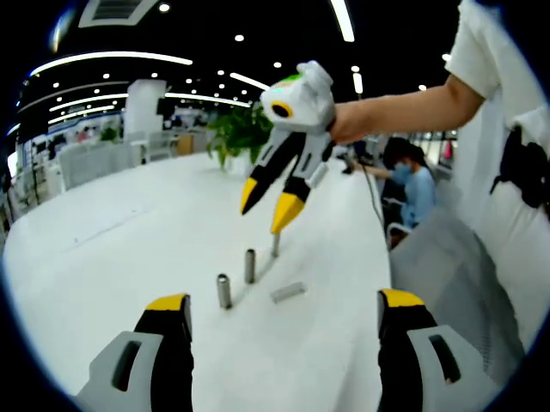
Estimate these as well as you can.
Query: Find which of pixel [374, 216] and pixel [277, 186] lies farther from the camera.
Result: pixel [277, 186]
Query: Quick check: how far is pixel [218, 326] from pixel [124, 217] (centimeters)?
Result: 38.1
Query: What's the length of the vector from pixel [285, 309] to pixel [374, 216] (centimeters)?
Result: 45.1
Query: Of pixel [149, 147] and pixel [285, 309], which one is farther from the camera?
Result: pixel [149, 147]
Query: Find the distance between pixel [277, 186] and pixel [149, 147]. In centimeters, please.
Result: 283.9
